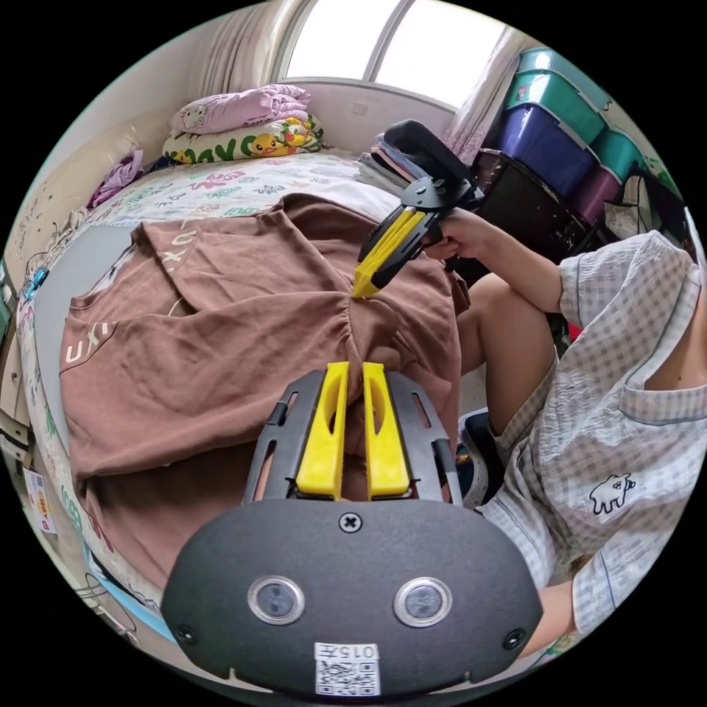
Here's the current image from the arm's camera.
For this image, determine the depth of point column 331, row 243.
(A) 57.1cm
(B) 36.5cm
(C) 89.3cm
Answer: B
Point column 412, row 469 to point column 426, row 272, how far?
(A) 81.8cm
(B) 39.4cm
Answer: B
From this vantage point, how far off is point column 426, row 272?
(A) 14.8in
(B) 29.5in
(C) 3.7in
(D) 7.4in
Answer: A
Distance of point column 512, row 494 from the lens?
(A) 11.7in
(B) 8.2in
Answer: A
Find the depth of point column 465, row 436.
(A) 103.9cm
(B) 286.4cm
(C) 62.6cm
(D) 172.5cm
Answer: C
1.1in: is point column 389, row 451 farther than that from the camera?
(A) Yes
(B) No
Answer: A
